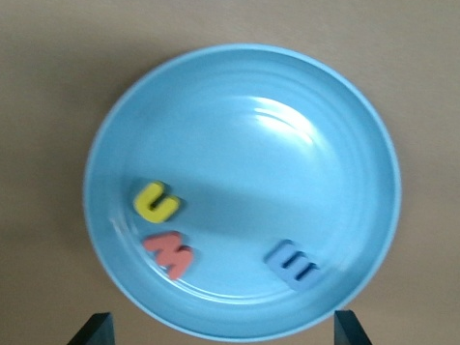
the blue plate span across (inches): 7.6
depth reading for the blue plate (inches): 9.6
